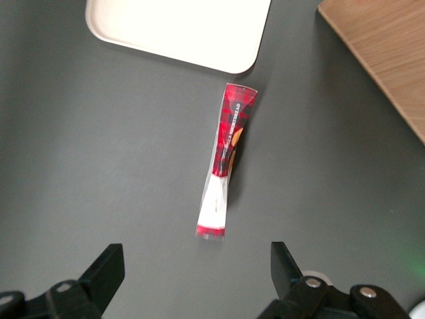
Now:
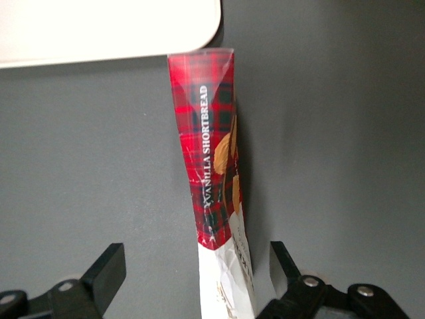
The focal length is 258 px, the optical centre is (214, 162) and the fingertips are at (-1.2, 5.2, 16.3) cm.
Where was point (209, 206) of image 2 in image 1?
[224, 158]
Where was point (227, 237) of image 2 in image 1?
[226, 175]
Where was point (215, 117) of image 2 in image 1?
[239, 119]
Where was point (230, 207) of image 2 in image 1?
[229, 164]
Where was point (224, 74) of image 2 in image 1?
[250, 101]
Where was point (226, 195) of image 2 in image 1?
[231, 157]
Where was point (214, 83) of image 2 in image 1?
[244, 104]
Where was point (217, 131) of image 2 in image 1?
[238, 125]
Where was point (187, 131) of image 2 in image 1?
[225, 121]
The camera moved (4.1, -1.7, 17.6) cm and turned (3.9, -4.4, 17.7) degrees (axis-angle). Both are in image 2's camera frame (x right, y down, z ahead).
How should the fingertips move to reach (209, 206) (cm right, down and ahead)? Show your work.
Same point in image 1: (224, 158)
Lens distortion: small
With the camera's turn undone = (224, 158) rotated by (-3.9, 4.4, -17.7) degrees = (245, 169)
Disparity in y = 169 - 206 = -37 px
Pixels from centre = 169 - 162 = 7 px
Depth = (focal length * move down - pixels from centre * move ahead) / disparity = (258 * (-1.7) - 7 * 17.6) / (-37) = (-438.6 - 123.2) / (-37) = -561.8 / (-37) = 15.2 cm
Right of the camera = (x - centre x) * depth / focal length = (209 - 214) * 15.2 / 258 = -0.3 cm
Down from the camera = (y - centre y) * depth / focal length = (206 - 162) * 15.2 / 258 = 2.6 cm
From the fingertips = (right, down, depth) - fingertips = (-0.3, 2.6, 15.2) - (-1.2, 5.2, 16.3) = (0.9, -2.6, -1.1) cm
Would closing now pinch that exact spot? no
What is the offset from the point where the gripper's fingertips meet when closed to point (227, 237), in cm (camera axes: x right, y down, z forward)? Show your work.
Same point in image 1: (226, 175)
Lens distortion: small
With the camera's turn undone = (226, 175) rotated by (-3.9, 4.4, -17.7) degrees = (252, 185)
Disparity in y = 185 - 237 = -52 px
Pixels from centre = 185 - 162 = 23 px
Depth = (focal length * move down - pixels from centre * move ahead) / disparity = (258 * (-1.7) - 23 * 17.6) / (-52) = (-438.6 - 404.8) / (-52) = -843.4 / (-52) = 16.2 cm
Right of the camera = (x - centre x) * depth / focal length = (227 - 214) * 16.2 / 258 = 0.8 cm
Down from the camera = (y - centre y) * depth / focal length = (237 - 162) * 16.2 / 258 = 4.7 cm
From the fingertips = (right, down, depth) - fingertips = (0.8, 4.7, 16.2) - (-1.2, 5.2, 16.3) = (2.0, -0.5, -0.1) cm
Would closing now pinch that exact spot? maybe
